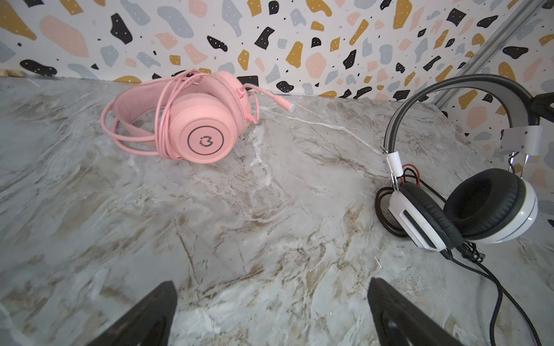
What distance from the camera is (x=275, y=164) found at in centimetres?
36.2

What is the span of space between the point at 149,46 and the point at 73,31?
11.4 cm

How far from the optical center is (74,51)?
1.188ft

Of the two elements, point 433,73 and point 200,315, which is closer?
point 200,315

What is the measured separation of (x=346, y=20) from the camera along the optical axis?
1.402 feet

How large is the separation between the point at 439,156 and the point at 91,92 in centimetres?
77.1

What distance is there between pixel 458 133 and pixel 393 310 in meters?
0.736

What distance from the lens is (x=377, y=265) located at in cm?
29.6

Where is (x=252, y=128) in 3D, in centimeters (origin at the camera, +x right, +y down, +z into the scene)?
(-4.3, -10.4, 40.1)

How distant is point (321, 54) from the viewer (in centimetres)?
47.4

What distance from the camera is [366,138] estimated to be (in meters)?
0.465

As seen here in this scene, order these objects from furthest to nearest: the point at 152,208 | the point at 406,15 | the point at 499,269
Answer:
the point at 406,15 > the point at 499,269 > the point at 152,208

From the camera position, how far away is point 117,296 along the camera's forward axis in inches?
8.39

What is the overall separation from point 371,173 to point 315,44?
30.7cm

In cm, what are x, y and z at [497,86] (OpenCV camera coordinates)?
(28.0, -11.2, 24.2)

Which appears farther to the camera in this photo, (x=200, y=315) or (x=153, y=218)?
(x=153, y=218)

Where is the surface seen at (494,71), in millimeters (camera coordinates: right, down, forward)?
(631, -296, 556)

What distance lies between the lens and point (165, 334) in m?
0.087

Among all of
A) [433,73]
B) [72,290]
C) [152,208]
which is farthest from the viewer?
[433,73]

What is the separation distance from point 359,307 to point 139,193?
339 mm

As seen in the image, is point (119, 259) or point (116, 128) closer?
point (119, 259)

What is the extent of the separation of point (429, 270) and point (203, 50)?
56.7 cm

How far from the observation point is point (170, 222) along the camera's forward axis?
0.267 metres
